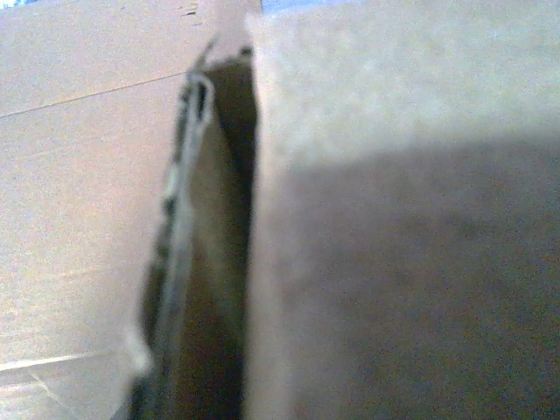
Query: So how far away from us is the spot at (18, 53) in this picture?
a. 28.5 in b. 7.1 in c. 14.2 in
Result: c
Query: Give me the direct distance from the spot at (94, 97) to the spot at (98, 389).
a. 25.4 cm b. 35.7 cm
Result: a
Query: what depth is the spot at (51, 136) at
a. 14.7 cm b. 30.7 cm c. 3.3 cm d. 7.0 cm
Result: b
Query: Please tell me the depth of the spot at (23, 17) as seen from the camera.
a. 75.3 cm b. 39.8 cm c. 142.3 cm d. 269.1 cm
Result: b
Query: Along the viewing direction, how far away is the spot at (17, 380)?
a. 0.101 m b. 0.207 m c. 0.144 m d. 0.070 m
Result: b
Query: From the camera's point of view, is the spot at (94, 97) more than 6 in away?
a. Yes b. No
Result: a
